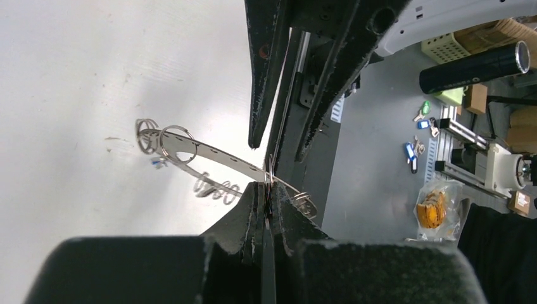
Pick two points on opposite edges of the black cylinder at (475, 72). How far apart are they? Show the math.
Physical size ≈ 6.6 cm
Edges: (470, 55), (478, 82)
Size in the image = sqrt((478 - 470)^2 + (82 - 55)^2) = 28 px
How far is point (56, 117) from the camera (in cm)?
33.4
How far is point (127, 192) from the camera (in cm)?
37.2
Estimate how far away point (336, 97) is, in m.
0.131
